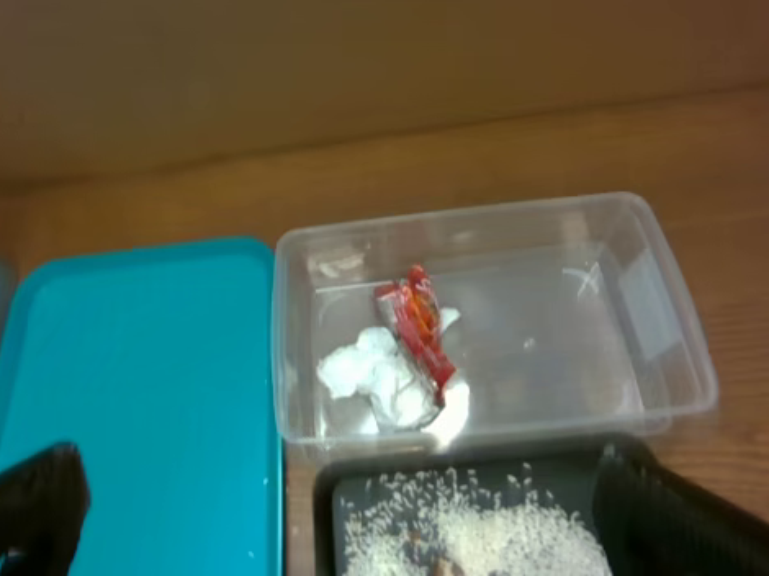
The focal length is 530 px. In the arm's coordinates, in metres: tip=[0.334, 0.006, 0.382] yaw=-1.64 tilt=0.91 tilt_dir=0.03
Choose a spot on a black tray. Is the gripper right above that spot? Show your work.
Black tray: pixel (565, 459)
Spot straight below the gripper: (397, 533)
Gap right in the picture: about 0.143 m
Gap up in the picture: about 0.057 m
Picture right, in the arm's axes = (cos(yaw), sin(yaw)) = (cos(-1.64), sin(-1.64)) = (-0.069, -0.998)
Picture up, in the arm's axes = (-sin(yaw), cos(yaw)) = (0.998, -0.069)
Move = gap right * picture right + gap up * picture up = 0.143 * (-0.069, -0.998) + 0.057 * (0.998, -0.069) = (0.047, -0.147) m
New position = tip + move = (0.334, 0.006) + (0.047, -0.147) = (0.381, -0.141) m
Length of the move = sqrt(0.047^2 + (-0.147)^2) = 0.154 m
Lined up (within 0.02 m)? 0.154 >= 0.02, so no
